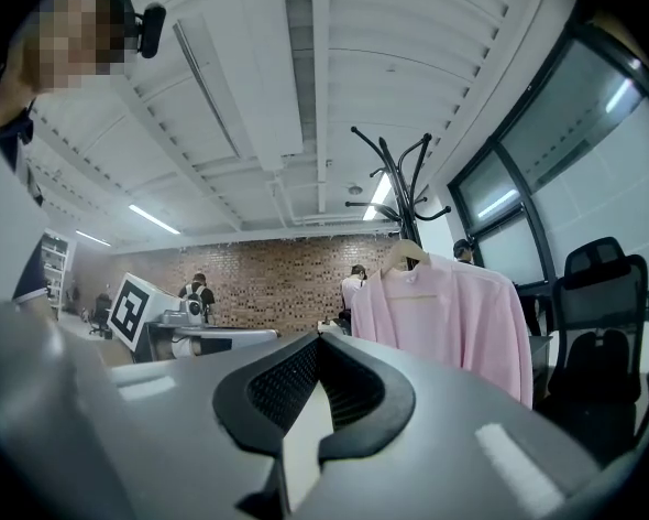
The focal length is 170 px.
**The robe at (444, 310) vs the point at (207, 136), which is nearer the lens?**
robe at (444, 310)

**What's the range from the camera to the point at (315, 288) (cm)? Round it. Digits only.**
304

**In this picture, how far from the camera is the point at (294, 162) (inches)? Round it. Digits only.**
78

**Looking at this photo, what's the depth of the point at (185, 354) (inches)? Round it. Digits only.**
5

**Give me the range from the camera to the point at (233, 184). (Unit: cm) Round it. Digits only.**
222

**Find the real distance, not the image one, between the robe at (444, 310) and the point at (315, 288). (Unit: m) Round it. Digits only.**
2.82

